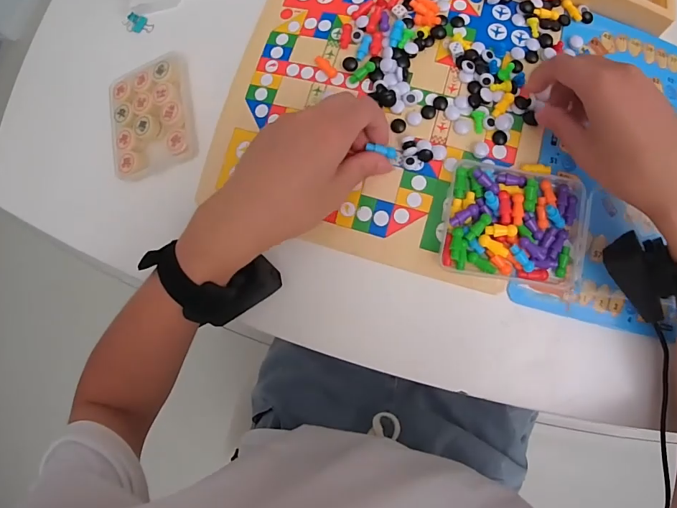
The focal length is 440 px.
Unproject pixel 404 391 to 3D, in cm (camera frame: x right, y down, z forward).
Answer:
(7.6, 16.6, 50.9)

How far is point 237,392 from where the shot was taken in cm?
68.2

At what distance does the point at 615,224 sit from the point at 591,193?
0.041 meters

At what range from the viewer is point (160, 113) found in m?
0.384

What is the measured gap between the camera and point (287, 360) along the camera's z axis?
54.8 cm

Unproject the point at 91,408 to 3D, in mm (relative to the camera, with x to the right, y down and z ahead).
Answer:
(-204, 128, 305)

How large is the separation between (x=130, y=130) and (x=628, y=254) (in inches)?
17.53

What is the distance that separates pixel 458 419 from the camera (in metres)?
0.485

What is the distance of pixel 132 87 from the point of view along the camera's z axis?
0.390 m

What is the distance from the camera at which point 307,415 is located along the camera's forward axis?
47.3cm

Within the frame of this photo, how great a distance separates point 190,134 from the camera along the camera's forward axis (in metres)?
0.399

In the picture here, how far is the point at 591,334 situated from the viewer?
324mm

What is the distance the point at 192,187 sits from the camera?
40.1 centimetres

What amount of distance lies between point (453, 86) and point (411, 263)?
15.7 centimetres

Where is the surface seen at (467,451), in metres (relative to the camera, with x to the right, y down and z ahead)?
(0.139, 0.225, 0.446)
